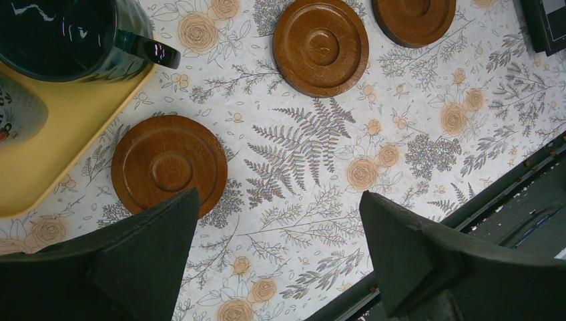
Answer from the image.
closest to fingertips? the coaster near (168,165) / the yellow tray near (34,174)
Of the coaster near (168,165) and the yellow tray near (34,174), the one with less distance to the fingertips is the coaster.
